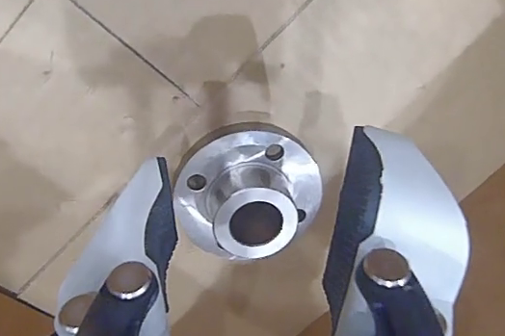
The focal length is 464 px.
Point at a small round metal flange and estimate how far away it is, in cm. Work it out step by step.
Location: (245, 191)
Endpoints: (197, 143), (292, 239)
Size in pixels = √((292 − 197)² + (239 − 143)²) = 135 px
Actual size ≈ 4.6 cm
Distance from the camera = focal length × actual size ÷ size in pixels = 464 × 4.6 ÷ 135 = 15.8 cm
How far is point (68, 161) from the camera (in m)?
0.157
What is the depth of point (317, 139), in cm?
16.8
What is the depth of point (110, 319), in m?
0.080
